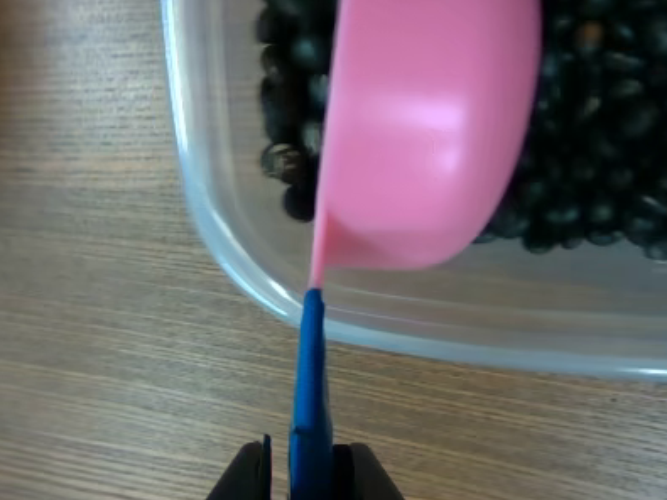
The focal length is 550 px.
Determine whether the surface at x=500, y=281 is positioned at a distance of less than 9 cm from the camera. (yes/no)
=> no
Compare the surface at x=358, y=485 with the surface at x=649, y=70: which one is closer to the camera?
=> the surface at x=358, y=485
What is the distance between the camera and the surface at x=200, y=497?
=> 24.0 cm
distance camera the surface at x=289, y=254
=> 12.7 cm
